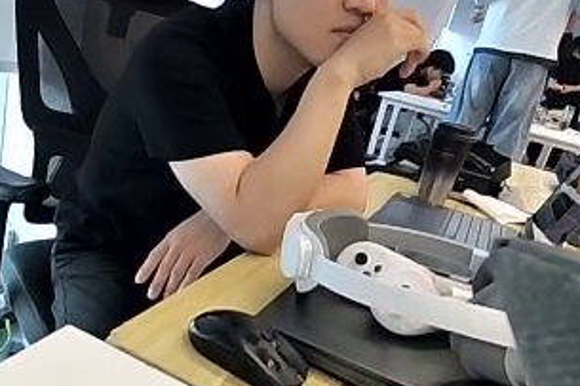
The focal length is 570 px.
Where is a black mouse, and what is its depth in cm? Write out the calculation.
Position in the image: (225, 335)
Endpoints: (196, 317), (302, 382)
Span in pixels = √((302 − 196)² + (382 − 317)²) = 124 px
Real span ≈ 10.4 cm
Depth = focal length × real span / span in pixels = 570 × 10.4 / 124 = 47.8 cm
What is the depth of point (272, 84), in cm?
80.8
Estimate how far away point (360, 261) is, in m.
0.610
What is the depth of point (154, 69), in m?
0.768
